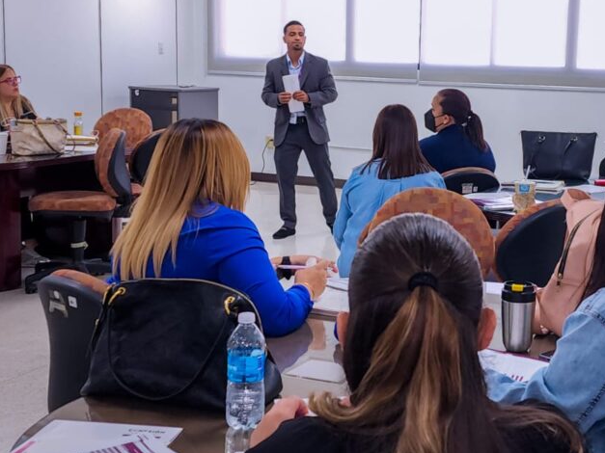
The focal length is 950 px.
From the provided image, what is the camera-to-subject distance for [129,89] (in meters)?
10.5

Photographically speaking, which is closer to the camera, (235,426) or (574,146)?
(235,426)

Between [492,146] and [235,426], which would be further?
[492,146]

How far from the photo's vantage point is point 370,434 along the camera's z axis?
3.69 feet

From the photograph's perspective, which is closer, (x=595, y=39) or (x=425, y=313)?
(x=425, y=313)

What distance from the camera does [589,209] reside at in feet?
8.64

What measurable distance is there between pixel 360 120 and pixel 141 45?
8.39 feet

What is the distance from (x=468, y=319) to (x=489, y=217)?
3.58 meters

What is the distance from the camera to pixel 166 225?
7.92ft

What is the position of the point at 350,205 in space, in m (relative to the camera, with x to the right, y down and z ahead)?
(0.21, -0.09, 4.17)

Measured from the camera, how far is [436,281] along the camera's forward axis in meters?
1.22

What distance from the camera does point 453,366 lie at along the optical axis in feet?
3.78

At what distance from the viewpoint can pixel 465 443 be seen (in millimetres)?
1114

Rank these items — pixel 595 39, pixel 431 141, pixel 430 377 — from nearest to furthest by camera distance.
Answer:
pixel 430 377 → pixel 431 141 → pixel 595 39

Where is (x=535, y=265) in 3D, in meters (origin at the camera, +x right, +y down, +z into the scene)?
(0.90, 0.15, 3.63)

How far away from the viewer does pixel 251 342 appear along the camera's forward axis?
188 centimetres

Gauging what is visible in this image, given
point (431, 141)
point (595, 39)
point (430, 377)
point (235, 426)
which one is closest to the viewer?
point (430, 377)

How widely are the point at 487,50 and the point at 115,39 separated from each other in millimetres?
3965

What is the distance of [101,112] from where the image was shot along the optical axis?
33.7ft

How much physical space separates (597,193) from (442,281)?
372 cm

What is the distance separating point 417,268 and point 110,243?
5.80 m

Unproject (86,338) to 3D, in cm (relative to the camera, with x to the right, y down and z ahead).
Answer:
(-54, 28, 249)

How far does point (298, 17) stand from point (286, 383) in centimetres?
924
